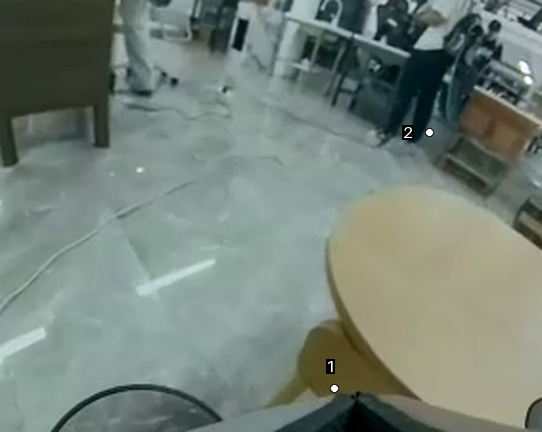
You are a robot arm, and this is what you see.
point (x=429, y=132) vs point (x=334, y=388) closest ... point (x=334, y=388)
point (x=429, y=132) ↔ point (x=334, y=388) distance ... 283.2 cm
